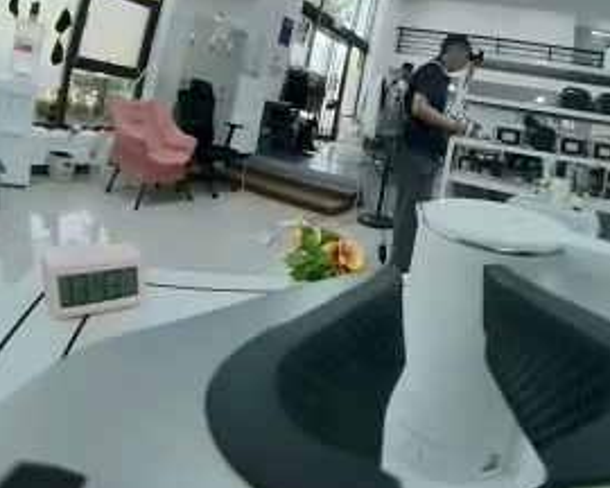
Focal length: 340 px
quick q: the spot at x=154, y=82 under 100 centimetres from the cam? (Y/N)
N.

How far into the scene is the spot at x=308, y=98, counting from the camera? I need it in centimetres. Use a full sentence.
Along the camera's viewing axis, the spot at x=308, y=98 is 493.2 centimetres out.

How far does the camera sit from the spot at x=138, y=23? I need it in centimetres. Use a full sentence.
In camera coordinates, the spot at x=138, y=23 has a depth of 342.9 centimetres.

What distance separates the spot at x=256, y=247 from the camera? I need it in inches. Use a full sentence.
The range from the camera to the spot at x=256, y=247 is 106.9 inches.

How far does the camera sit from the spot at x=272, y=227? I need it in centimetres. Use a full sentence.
The camera is separated from the spot at x=272, y=227 by 310.3 centimetres.

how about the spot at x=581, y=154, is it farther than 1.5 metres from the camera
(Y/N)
Y.

